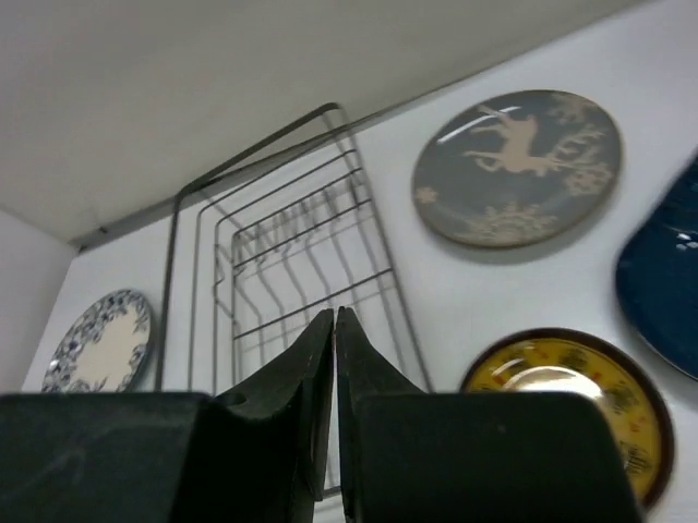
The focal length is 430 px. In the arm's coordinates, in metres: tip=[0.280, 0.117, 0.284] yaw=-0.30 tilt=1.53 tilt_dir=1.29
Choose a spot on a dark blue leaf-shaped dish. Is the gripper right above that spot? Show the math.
Dark blue leaf-shaped dish: pixel (658, 262)
Where the gripper would land: (507, 467)
Offset right in the image ≈ 0.152 m
Offset up in the image ≈ 0.130 m
Image right, in the arm's axes = (cos(yaw), sin(yaw)) = (cos(-0.30), sin(-0.30)) = (0.955, -0.296)
Image up, in the arm's axes = (-sin(yaw), cos(yaw)) = (0.296, 0.955)
Move = offset right * image right + offset up * image up = 0.152 * (0.955, -0.296) + 0.130 * (0.296, 0.955) = (0.184, 0.079) m
Target = tip + move = (0.280, 0.117) + (0.184, 0.079) = (0.464, 0.196) m
Distance to move = sqrt(0.184^2 + 0.079^2) = 0.200 m
Lined up (within 0.02 m)? 0.200 >= 0.02, so no
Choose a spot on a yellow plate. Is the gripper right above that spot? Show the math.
Yellow plate: pixel (565, 360)
Where the gripper would land: (507, 467)
Offset right in the image ≈ 0.064 m
Offset up in the image ≈ 0.070 m
Image right, in the arm's axes = (cos(yaw), sin(yaw)) = (cos(-0.30), sin(-0.30)) = (0.955, -0.296)
Image up, in the arm's axes = (-sin(yaw), cos(yaw)) = (0.296, 0.955)
Move = offset right * image right + offset up * image up = 0.064 * (0.955, -0.296) + 0.070 * (0.296, 0.955) = (0.082, 0.048) m
Target = tip + move = (0.280, 0.117) + (0.082, 0.048) = (0.362, 0.165) m
Distance to move = sqrt(0.082^2 + 0.048^2) = 0.095 m
Lined up (within 0.02 m)? 0.095 >= 0.02, so no
